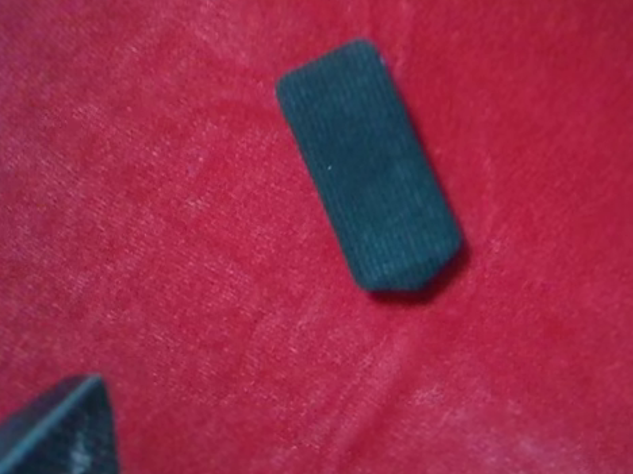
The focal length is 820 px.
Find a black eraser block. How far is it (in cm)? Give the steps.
Pixel: (387, 211)
Endpoints: (319, 58), (421, 287)
Size in pixels = √((421 - 319)² + (287 - 58)²) = 251 px
Physical size ≈ 12.0 cm
Depth = focal length · physical size / size in pixels = 820 · 12.0 / 251 = 39.2 cm
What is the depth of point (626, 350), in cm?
41.2
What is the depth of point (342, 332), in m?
0.416
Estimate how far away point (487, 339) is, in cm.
41.4
